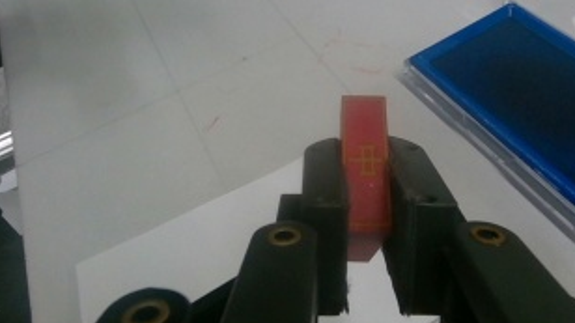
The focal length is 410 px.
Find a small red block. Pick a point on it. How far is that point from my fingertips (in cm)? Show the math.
Where the fingertips would meet: pixel (356, 172), depth ≈ 11.2 cm
Small red block: pixel (366, 165), depth ≈ 9.4 cm
Forward = object depth - fingertip depth = 9.4 - 11.2 = -1.8 cm
Right of the fingertips ≈ 0.1 cm
Down from the fingertips ≈ -0.3 cm
Distance = √(forward² + right² + down²) = √((-1.8)² + 0.1² + (-0.3)²) = 1.8 cm
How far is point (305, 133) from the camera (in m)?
0.24
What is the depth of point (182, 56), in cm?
28.8
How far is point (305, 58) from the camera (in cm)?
27.3
